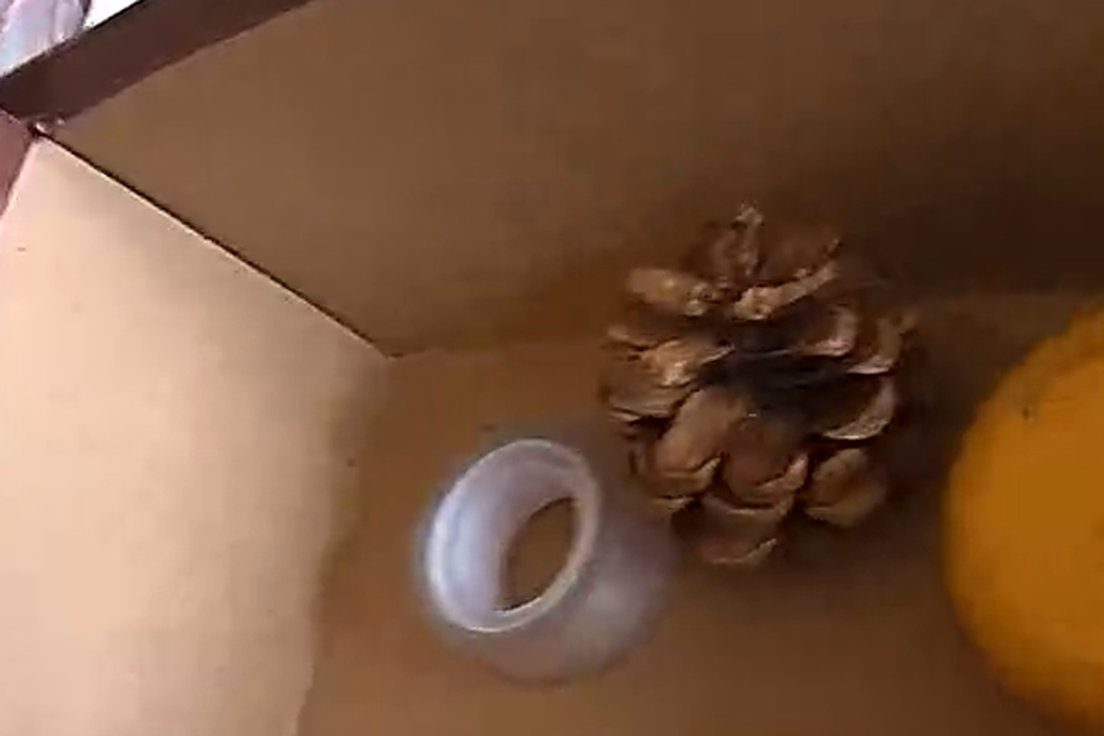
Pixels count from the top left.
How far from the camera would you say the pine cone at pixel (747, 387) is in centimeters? 18 centimeters
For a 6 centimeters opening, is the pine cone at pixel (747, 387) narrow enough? yes
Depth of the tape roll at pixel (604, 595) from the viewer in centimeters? 22 centimeters
